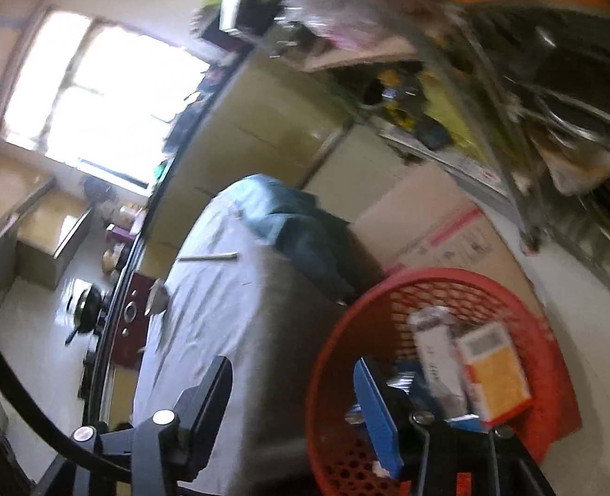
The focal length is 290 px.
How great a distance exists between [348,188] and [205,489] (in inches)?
51.82

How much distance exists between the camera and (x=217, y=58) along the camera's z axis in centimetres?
146.1

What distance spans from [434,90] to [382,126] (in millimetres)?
538

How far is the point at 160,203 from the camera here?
5.021ft

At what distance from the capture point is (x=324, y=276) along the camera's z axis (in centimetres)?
35.5

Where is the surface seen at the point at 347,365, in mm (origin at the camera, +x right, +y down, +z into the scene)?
(48, 129, 295)

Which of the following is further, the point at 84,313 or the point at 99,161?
the point at 99,161

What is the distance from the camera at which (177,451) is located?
0.059 meters

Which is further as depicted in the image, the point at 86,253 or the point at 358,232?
the point at 86,253

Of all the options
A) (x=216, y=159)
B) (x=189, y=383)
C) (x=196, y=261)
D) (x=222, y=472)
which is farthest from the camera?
(x=216, y=159)

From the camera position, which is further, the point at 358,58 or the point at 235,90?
the point at 235,90

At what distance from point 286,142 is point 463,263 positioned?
1388 millimetres

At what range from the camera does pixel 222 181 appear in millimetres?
1569

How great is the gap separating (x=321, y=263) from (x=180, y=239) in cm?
155.0

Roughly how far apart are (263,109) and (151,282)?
1.084 m

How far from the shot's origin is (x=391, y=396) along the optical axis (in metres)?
0.084

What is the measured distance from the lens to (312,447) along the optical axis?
235 mm

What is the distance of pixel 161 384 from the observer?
56.8cm

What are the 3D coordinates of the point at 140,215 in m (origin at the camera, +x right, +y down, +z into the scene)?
(-1.147, -0.262, 1.770)

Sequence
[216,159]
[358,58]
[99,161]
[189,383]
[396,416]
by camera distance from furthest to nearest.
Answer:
1. [99,161]
2. [216,159]
3. [358,58]
4. [189,383]
5. [396,416]

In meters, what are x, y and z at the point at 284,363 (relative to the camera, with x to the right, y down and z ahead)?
(-0.022, 0.122, 0.286)

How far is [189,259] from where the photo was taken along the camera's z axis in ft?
2.520

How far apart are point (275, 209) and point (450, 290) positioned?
0.900 ft
